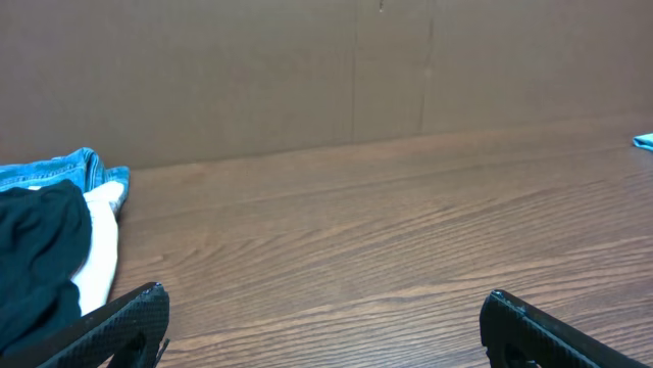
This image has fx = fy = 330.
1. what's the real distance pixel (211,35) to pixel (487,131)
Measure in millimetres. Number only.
557
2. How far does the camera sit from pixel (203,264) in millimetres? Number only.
361
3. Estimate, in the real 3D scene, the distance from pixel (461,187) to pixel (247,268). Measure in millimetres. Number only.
327
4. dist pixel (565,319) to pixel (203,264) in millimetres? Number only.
353
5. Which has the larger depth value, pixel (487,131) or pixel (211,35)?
pixel (487,131)
